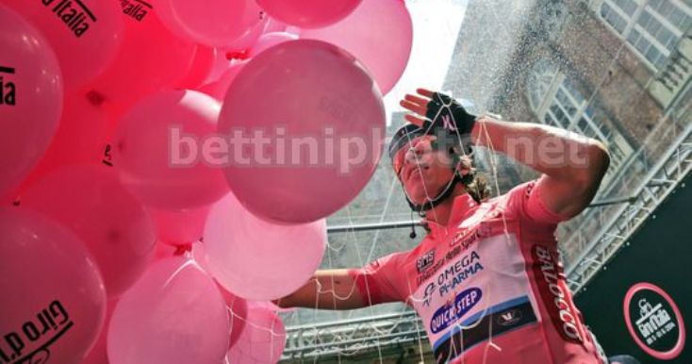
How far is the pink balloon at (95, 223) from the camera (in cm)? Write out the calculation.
Opposite edges: (48, 173), (143, 271)
Actual size ≈ 25.0 cm
Apparent size = √((143 − 48)² + (271 − 173)²) = 136 px
Focal length ≈ 510 px
Depth = focal length × actual size / apparent size = 510 × 25.0 / 136 = 93.8 cm
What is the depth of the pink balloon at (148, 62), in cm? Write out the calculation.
Opposite edges: (146, 0), (105, 110)
Actual size ≈ 23.5 cm
Apparent size = √((146 − 105)² + (110 − 0)²) = 117 px
Depth = focal length × actual size / apparent size = 510 × 23.5 / 117 = 102.4 cm
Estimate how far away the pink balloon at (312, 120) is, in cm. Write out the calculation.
Opposite edges: (301, 38), (301, 223)
Actual size ≈ 28.5 cm
Apparent size = 223 − 38 = 185 px
Depth = focal length × actual size / apparent size = 510 × 28.5 / 185 = 78.6 cm
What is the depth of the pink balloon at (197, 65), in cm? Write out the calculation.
Opposite edges: (211, 47), (184, 89)
Actual size ≈ 10.9 cm
Apparent size = √((211 − 184)² + (89 − 47)²) = 50 px
Depth = focal length × actual size / apparent size = 510 × 10.9 / 50 = 111.2 cm
